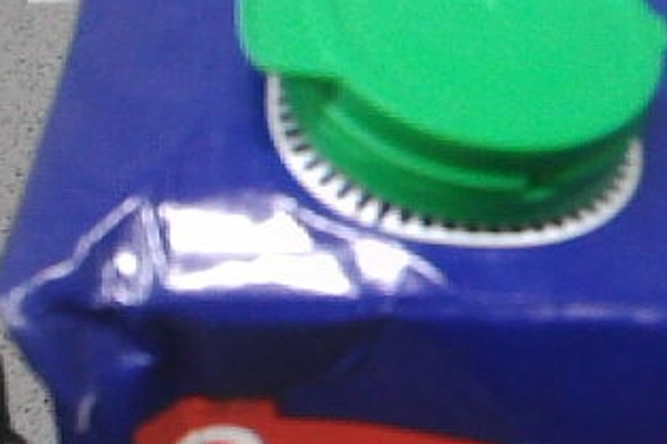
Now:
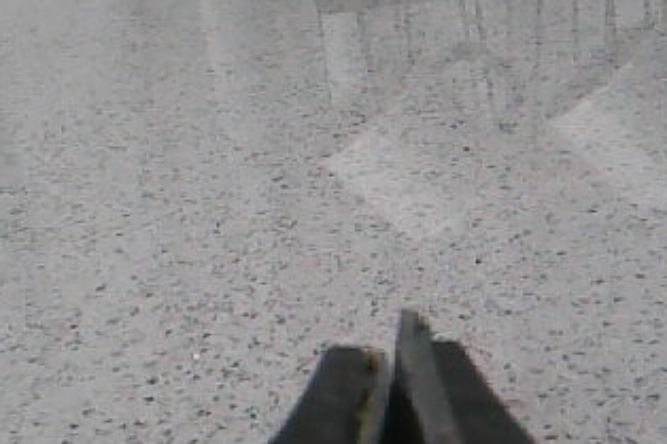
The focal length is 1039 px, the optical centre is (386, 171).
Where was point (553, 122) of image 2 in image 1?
out of view
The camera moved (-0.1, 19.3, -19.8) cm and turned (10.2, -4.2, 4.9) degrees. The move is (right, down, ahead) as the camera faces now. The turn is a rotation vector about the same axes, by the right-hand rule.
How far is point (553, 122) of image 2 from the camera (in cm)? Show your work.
In image 1: out of view, so can't triangulate
Depth by eye ≈ 38.0 cm
